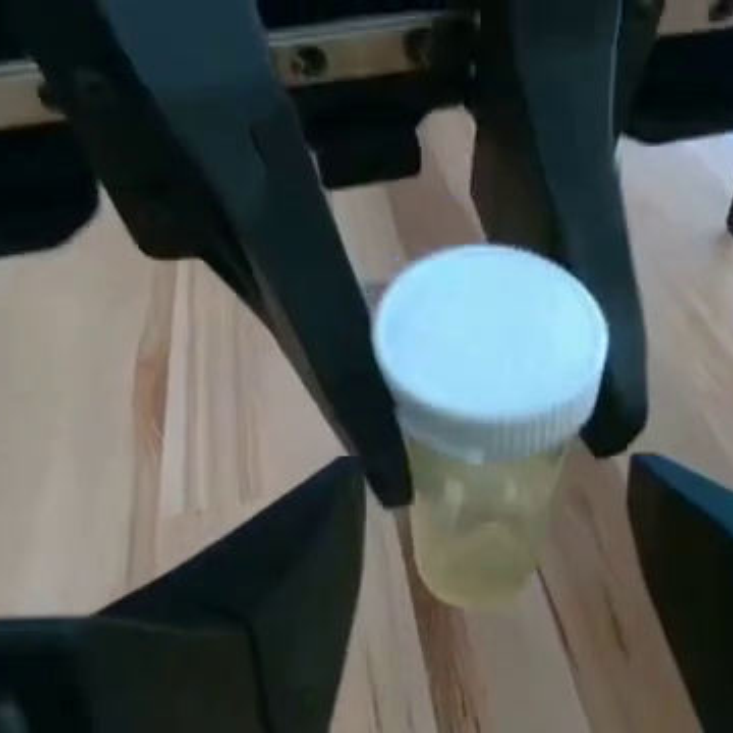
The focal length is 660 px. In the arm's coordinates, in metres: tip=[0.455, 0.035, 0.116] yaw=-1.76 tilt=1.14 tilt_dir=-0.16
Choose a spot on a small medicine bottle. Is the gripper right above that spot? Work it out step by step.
Small medicine bottle: pixel (493, 326)
Spot straight below the gripper: (508, 480)
Error right in the picture ≈ -0.002 m
Error up in the picture ≈ -0.005 m, after correcting for the viewing angle (in raw pixels, the point is above the landing spot)
Picture right, in the arm's axes = (cos(yaw), sin(yaw)) = (cos(-1.76), sin(-1.76)) = (-0.188, -0.982)
Picture up, in the arm's axes = (-sin(yaw), cos(yaw)) = (0.982, -0.188)
Move = error right × picture right + error up × picture up = -0.002 × (-0.188, -0.982) + (-0.005) × (0.982, -0.188) = (-0.005, 0.003) m
Goal = tip + move = (0.455, 0.035) + (-0.005, 0.003) = (0.450, 0.038) m
Length of the move = √((-0.005)² + 0.003²) = 0.006 m
Lined up (within 0.02 m)? 0.006 < 0.02, so yes
